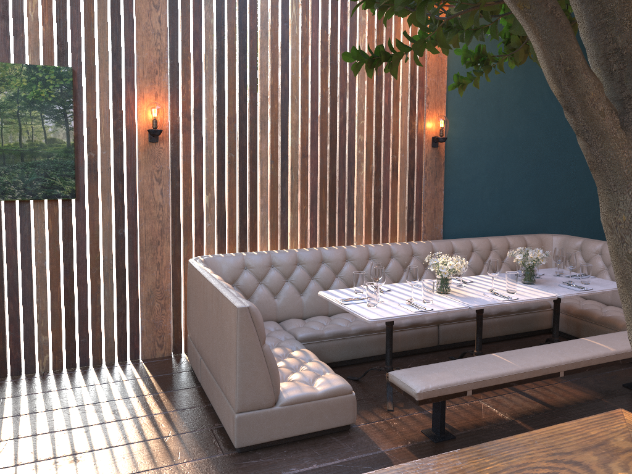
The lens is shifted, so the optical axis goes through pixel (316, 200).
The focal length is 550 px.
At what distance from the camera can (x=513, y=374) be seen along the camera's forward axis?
333cm

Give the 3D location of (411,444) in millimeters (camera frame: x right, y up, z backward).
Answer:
(566, -1437, -3218)

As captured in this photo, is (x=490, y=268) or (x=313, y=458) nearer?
(x=313, y=458)

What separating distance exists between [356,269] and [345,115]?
56.6 inches

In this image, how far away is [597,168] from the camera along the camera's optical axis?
1.29ft

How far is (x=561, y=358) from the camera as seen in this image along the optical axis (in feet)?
11.6

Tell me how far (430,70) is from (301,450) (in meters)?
3.77

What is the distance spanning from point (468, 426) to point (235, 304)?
1679 millimetres

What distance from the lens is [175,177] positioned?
453 cm

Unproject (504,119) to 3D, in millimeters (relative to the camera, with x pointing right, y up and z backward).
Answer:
(2044, 875, -5920)

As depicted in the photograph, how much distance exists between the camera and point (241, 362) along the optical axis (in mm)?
3033

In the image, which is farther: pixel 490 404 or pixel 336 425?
pixel 490 404

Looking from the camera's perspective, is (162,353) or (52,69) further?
(162,353)

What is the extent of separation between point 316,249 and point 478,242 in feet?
5.86

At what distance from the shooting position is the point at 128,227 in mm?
4405

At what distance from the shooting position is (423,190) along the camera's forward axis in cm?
551

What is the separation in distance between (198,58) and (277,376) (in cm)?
270

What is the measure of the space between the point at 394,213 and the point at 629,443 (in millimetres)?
4112

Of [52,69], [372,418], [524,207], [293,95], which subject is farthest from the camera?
[524,207]

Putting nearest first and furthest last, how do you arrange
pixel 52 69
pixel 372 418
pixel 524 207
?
1. pixel 372 418
2. pixel 52 69
3. pixel 524 207

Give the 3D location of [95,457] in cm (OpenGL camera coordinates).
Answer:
(-123, -144, -305)

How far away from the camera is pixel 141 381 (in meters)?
4.08

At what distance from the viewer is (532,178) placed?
6.14 meters
